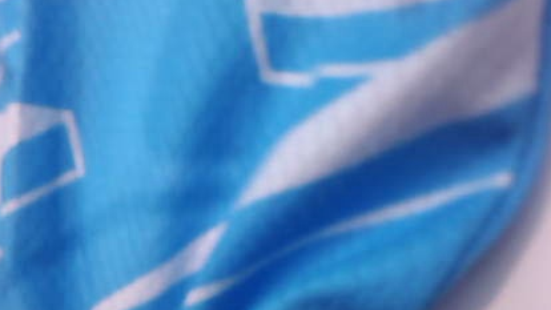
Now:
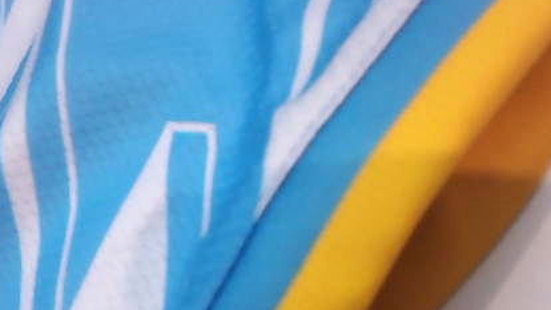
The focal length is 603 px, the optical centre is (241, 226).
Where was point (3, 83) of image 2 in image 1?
out of view
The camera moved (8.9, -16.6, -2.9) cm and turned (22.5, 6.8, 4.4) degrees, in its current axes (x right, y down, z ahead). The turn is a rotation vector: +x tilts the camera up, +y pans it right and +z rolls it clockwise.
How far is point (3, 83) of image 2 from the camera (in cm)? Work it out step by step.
In image 1: out of view, so can't triangulate
Depth ~ 16.9 cm
